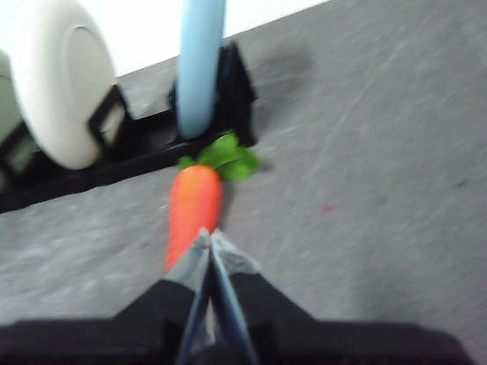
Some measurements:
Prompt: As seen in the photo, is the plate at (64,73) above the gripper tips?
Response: yes

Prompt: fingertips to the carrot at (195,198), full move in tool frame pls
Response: 0.5 inches left; 2.7 inches down; 6.9 inches forward

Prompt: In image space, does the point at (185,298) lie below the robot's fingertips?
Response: yes

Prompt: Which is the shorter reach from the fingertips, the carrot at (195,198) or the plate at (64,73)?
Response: the carrot

